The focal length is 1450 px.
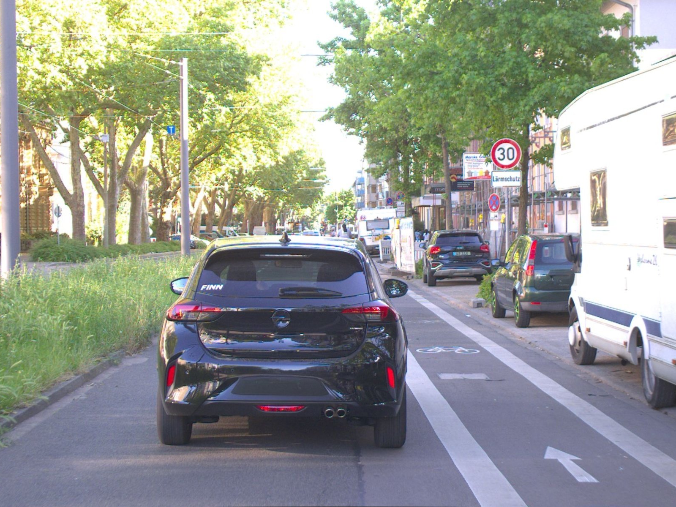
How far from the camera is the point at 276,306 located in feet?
30.0

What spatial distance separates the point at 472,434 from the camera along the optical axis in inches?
449

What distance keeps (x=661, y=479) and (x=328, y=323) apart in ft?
8.20

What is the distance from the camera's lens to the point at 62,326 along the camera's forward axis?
49.5 feet

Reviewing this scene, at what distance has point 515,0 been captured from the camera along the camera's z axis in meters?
28.5

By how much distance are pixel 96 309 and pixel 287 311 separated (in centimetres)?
917

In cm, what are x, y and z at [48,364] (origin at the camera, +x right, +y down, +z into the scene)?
(-278, 106, 1391)

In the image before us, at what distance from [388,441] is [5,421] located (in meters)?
3.11

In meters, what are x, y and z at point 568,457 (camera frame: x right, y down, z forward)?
(1.67, 1.46, 10.49)

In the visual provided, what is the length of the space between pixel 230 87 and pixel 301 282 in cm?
6951

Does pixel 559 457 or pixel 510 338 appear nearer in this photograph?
pixel 559 457

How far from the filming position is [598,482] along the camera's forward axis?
31.0ft

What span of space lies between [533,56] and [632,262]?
51.4ft

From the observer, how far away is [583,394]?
14304 mm

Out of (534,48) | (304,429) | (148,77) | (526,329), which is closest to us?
(304,429)

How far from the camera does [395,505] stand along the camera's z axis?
8.40m

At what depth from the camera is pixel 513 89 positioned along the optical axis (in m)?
27.5

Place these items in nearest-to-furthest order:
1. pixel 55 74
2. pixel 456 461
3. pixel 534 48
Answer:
pixel 456 461 < pixel 534 48 < pixel 55 74

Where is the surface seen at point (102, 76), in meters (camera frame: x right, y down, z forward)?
(-12.28, -9.18, 75.34)

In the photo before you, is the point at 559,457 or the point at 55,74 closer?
the point at 559,457

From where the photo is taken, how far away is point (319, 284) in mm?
9439

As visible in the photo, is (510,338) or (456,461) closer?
(456,461)

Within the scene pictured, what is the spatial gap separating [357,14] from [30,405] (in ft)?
183
